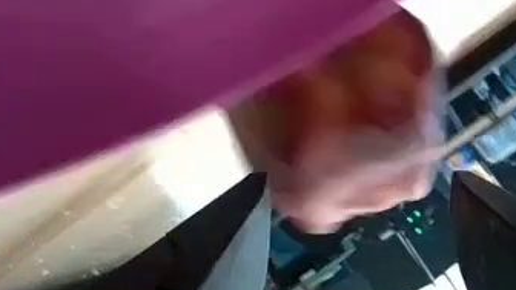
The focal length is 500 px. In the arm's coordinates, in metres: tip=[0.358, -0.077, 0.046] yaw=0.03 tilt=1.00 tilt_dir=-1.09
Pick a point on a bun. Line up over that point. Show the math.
Bun: pixel (343, 132)
Going straight down, the gripper lands at: (342, 155)
Error right in the image ≈ 0.002 m
Error up in the image ≈ 0.003 m
Image right, in the arm's axes = (cos(yaw), sin(yaw)) = (cos(0.03), sin(0.03)) = (1.000, 0.030)
Image up, in the arm's axes = (-sin(yaw), cos(yaw)) = (-0.030, 1.000)
Move = error right × image right + error up × image up = 0.002 × (1.000, 0.030) + 0.003 × (-0.030, 1.000) = (0.002, 0.003) m
Goal = tip + move = (0.358, -0.077) + (0.002, 0.003) = (0.360, -0.074) m
Length of the move = √(0.002² + 0.003²) = 0.004 m
Lined up to begin with (within 0.02 m)? 0.004 < 0.02, so yes
